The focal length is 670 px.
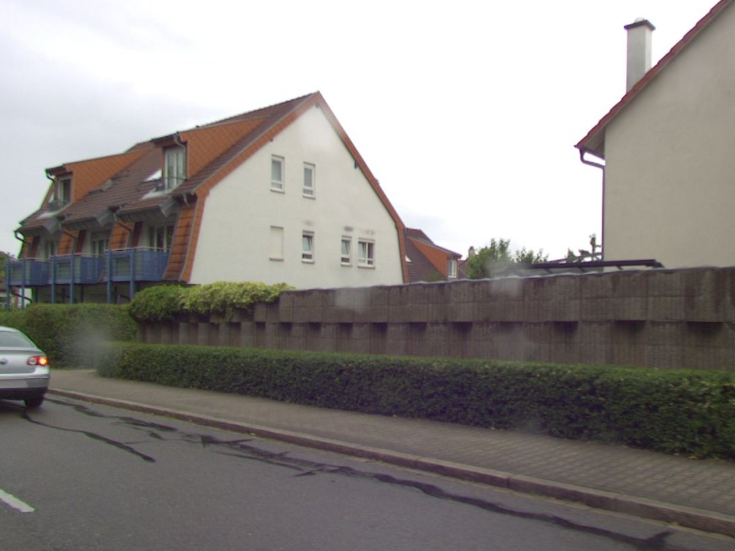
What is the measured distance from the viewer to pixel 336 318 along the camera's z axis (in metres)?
12.9

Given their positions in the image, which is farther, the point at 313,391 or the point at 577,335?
the point at 313,391

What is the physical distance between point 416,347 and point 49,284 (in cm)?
2378

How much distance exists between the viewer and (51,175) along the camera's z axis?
113 ft

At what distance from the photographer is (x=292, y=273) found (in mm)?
28413

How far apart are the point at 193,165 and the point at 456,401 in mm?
20583

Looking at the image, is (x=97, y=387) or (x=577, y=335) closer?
(x=577, y=335)

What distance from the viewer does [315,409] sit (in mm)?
11076

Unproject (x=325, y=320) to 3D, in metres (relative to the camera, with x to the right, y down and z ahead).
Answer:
(-0.80, 0.86, 13.05)

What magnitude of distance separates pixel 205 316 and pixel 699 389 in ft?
38.6

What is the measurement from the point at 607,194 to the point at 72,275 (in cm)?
2229

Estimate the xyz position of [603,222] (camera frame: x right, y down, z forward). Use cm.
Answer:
(542, -118, 1498)

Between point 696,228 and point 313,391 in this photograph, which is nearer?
point 313,391

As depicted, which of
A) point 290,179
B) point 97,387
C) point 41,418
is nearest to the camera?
point 41,418

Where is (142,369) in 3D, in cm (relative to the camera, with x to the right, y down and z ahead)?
(-534, 220, 1621)

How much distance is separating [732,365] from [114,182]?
32.1 m

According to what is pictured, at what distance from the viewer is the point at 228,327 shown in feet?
50.8

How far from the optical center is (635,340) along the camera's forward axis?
8400 mm

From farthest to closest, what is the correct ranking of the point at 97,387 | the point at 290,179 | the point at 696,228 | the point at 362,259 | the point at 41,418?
the point at 362,259, the point at 290,179, the point at 97,387, the point at 696,228, the point at 41,418

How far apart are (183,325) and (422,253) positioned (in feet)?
134

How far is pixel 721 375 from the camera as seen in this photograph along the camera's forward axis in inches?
268

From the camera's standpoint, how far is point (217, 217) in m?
25.8

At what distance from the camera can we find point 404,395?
979cm
